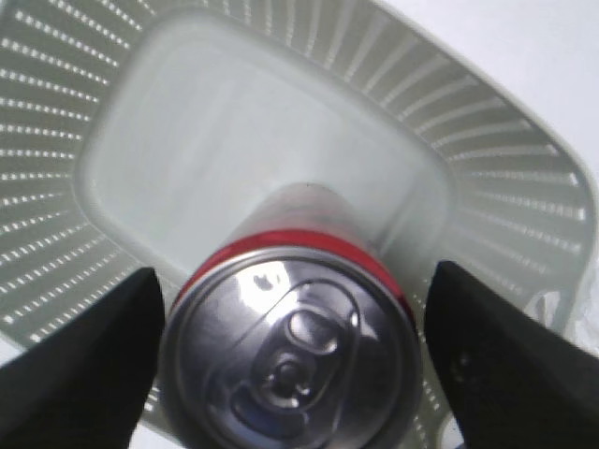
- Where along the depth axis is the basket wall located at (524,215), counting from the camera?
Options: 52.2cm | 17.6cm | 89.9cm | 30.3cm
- 17.6cm
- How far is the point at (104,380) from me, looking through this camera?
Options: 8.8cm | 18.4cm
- 8.8cm
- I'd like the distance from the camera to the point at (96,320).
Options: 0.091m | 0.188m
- 0.091m
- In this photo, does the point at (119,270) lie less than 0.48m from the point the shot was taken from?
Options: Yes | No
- Yes
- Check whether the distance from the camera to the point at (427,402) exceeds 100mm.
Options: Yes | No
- Yes
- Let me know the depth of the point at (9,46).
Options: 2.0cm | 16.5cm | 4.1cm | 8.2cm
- 16.5cm
